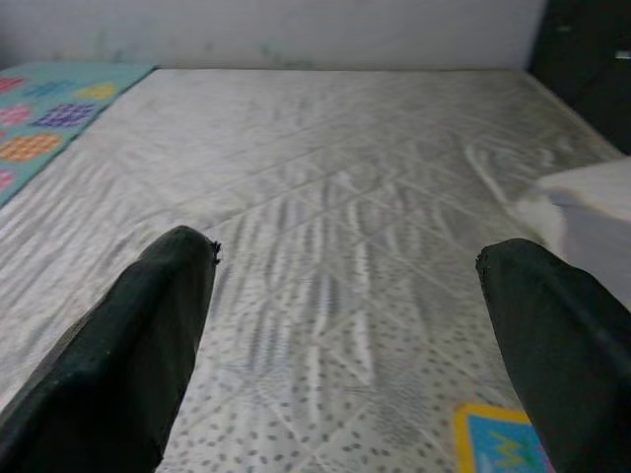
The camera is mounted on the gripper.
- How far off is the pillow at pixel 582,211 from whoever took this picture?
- 55.2 cm from the camera.
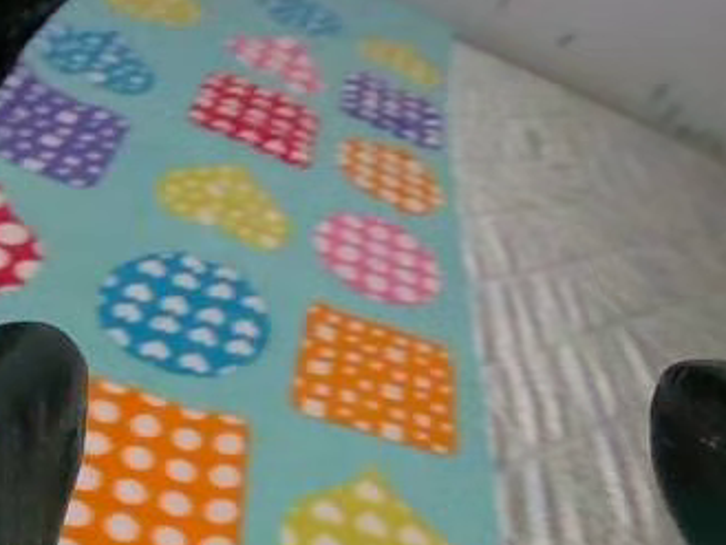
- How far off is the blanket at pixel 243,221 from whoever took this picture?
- 79.5 cm from the camera.
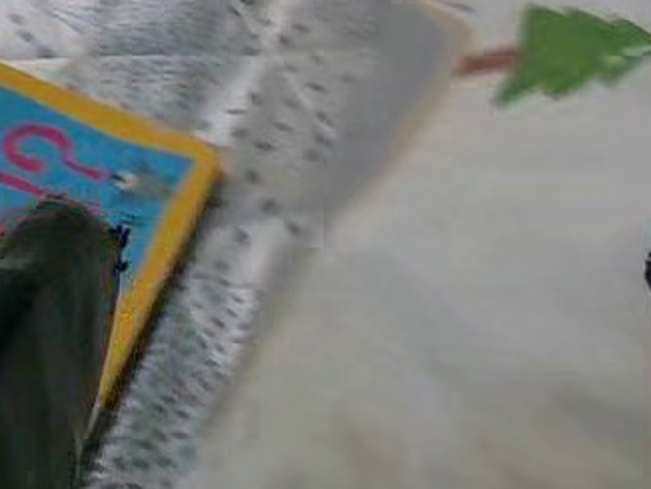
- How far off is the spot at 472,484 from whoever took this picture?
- 15.2 cm from the camera.
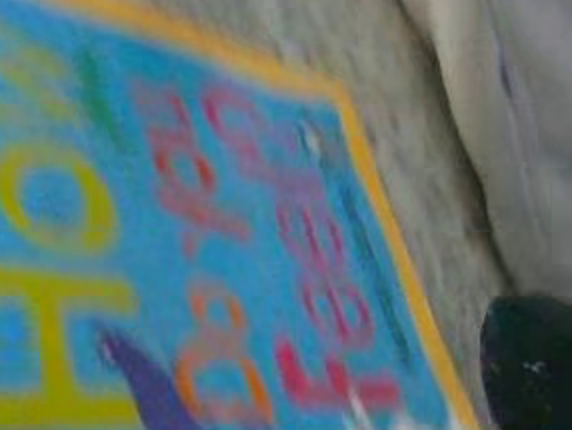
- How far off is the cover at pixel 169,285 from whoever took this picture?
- 18.5 cm from the camera.
